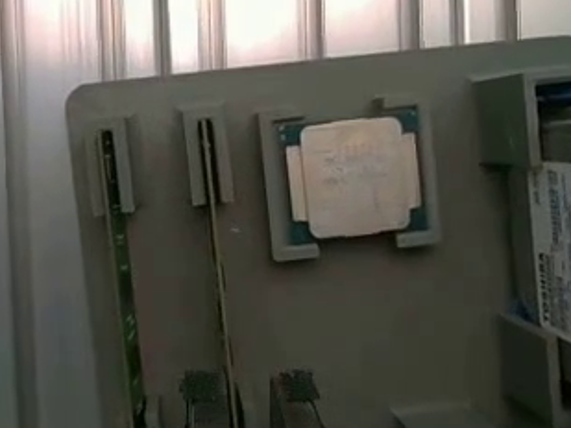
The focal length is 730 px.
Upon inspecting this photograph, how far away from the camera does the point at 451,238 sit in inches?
11.74

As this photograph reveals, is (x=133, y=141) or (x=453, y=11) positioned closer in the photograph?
(x=133, y=141)

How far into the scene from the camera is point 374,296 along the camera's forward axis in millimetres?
295

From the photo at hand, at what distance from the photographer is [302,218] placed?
27.6 cm

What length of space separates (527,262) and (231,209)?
113 millimetres

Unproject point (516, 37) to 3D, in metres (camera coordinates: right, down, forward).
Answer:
(0.093, -0.072, 0.304)

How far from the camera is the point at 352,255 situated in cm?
29.2

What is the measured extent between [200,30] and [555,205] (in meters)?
0.145

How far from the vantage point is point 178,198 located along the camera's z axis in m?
0.280

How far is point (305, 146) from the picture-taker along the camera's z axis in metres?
0.273

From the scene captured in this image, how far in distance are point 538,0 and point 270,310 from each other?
0.166 m

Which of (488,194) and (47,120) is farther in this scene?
(488,194)

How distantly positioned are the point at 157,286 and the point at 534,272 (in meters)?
0.140

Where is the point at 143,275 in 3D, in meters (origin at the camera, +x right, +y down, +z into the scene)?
(-0.056, 0.024, 0.281)

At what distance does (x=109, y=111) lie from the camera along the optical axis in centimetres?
27.5

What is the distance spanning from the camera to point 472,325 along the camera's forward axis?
0.303 meters

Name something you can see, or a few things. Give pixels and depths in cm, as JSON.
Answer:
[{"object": "ram", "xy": [220, 268], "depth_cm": 26.5}, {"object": "gray parts tray", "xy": [385, 332], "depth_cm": 29.8}]
